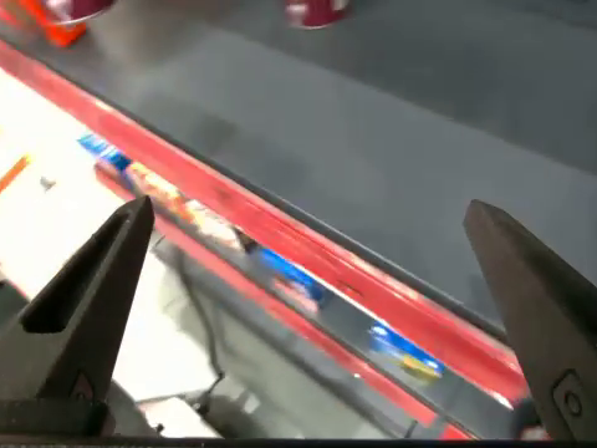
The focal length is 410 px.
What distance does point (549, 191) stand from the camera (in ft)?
0.992

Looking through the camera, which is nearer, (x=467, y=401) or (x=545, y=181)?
(x=545, y=181)

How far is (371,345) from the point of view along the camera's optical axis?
61.5 cm

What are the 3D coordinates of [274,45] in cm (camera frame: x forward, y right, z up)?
(39.9, -2.5, 17.6)

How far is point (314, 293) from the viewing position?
62.8cm

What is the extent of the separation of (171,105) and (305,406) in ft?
2.972

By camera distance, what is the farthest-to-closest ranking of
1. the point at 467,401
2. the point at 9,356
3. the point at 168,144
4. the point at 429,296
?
the point at 467,401 → the point at 168,144 → the point at 429,296 → the point at 9,356

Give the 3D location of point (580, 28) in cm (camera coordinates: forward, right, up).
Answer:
(37.2, 25.3, 17.7)

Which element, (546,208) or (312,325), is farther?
(312,325)

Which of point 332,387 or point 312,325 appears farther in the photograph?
point 332,387

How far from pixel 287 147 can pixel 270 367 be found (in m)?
0.906

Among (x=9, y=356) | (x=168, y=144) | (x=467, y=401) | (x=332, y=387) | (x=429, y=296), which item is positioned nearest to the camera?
(x=9, y=356)

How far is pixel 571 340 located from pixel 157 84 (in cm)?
40.0

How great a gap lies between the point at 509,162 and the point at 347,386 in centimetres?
80.9

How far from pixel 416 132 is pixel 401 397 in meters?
0.465

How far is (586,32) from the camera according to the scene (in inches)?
14.53

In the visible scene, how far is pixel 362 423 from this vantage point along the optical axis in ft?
3.188

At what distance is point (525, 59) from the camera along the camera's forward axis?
361 millimetres

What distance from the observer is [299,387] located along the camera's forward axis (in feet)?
3.480

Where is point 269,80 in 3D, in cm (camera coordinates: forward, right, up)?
(37.9, -2.8, 13.5)

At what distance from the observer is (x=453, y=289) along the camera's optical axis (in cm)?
27.8

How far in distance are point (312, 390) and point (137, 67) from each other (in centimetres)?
88.8

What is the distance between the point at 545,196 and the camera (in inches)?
11.85
